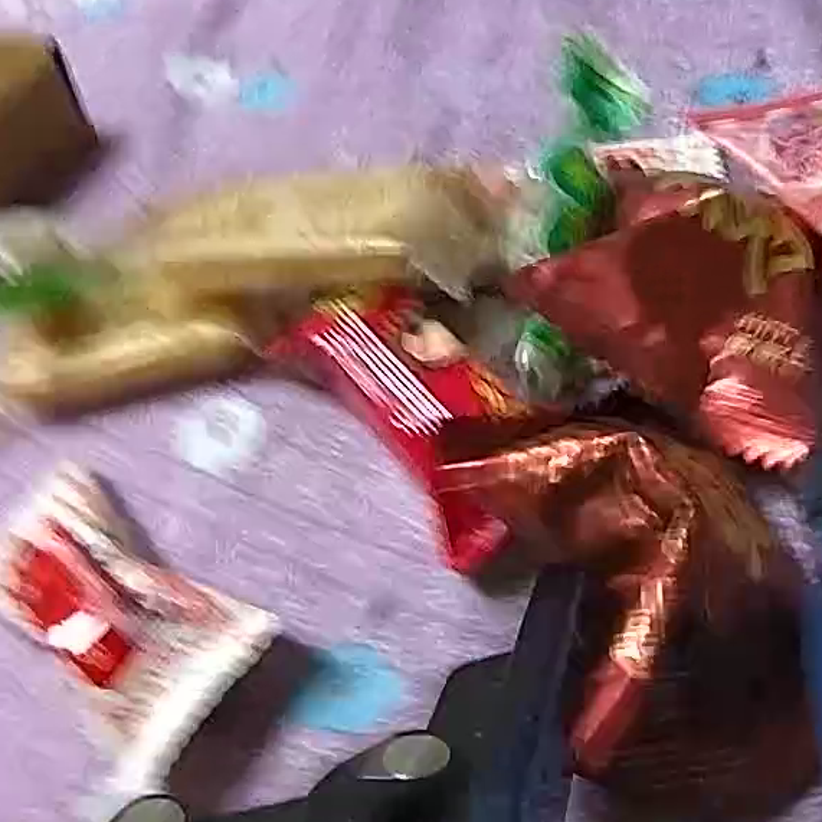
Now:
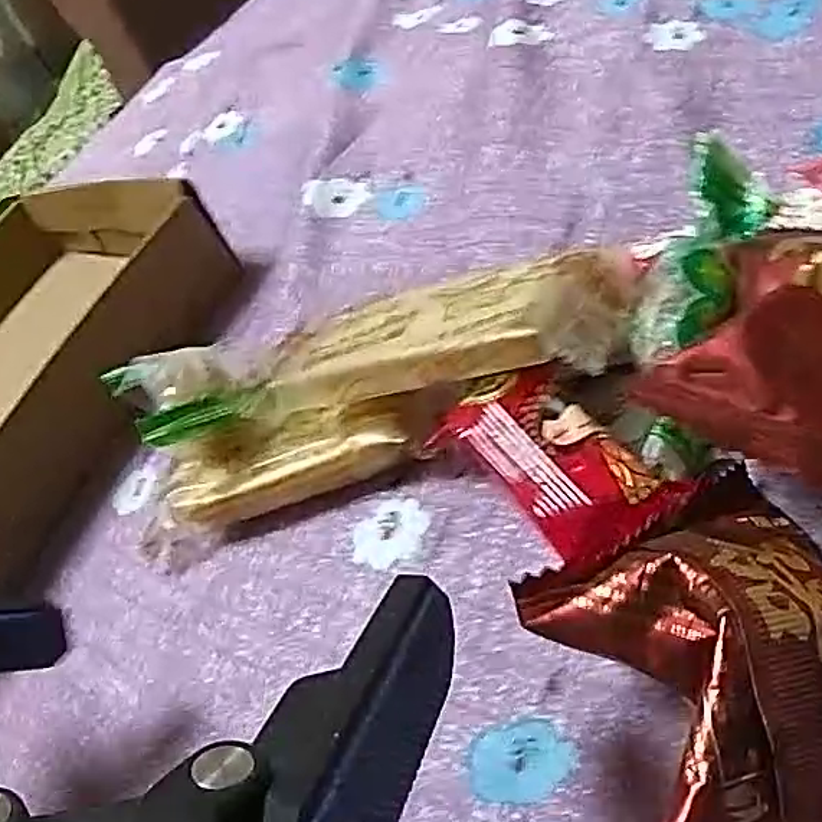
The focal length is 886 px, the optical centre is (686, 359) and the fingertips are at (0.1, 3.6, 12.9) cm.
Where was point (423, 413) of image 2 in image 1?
[267, 311]
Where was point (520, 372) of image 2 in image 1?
[380, 282]
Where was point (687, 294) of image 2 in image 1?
[556, 200]
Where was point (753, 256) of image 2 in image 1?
[638, 187]
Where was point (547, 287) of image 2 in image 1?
[416, 200]
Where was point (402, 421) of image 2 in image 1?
[244, 316]
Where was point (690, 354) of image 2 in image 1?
[562, 262]
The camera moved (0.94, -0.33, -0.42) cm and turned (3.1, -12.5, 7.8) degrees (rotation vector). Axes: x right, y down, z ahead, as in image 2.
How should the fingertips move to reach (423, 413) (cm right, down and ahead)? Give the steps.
In image 1: (267, 311)
Lens distortion: too large to triangulate
Depth ~ 18.2 cm
Right of the camera ~ -5.6 cm
Down from the camera ~ 1.2 cm
Offset = (right, down, depth) - fingertips = (-5.6, 1.2, 18.2) - (0.1, 3.6, 12.9) = (-5.7, -2.4, 5.3) cm
Between the fingers? no
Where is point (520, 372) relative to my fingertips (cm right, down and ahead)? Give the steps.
In image 1: (380, 282)
Lens distortion: too large to triangulate
Depth ~ 17.0 cm
Right of the camera = (x - centre x) * depth / focal length = (520 - 686) * 17.0 / 886 = -3.2 cm
Down from the camera = (y - centre y) * depth / focal length = (372 - 359) * 17.0 / 886 = 0.2 cm
Offset = (right, down, depth) - fingertips = (-3.2, 0.2, 17.0) - (0.1, 3.6, 12.9) = (-3.3, -3.4, 4.1) cm
Between the fingers? no
